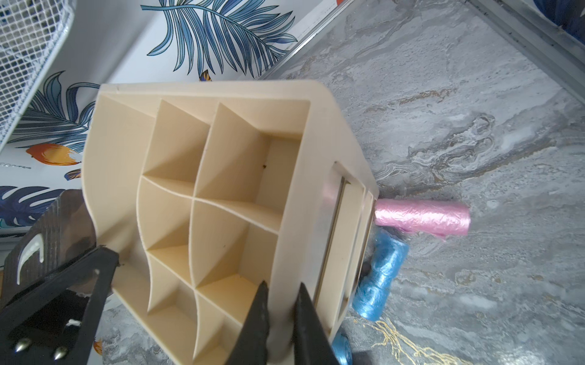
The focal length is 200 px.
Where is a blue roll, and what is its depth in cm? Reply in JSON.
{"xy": [383, 271], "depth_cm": 26.7}
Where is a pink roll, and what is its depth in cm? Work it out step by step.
Pixel: (420, 218)
Edges: (422, 231), (423, 200)
Span in pixels = sqrt((423 - 422)^2 + (231 - 200)^2) = 31 px
Actual span: about 3.8 cm
Distance from the camera = focal length * actual span / span in pixels = 200 * 3.8 / 31 = 24.5 cm
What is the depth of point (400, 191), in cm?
30.9
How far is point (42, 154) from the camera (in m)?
0.45
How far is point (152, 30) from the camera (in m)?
0.34
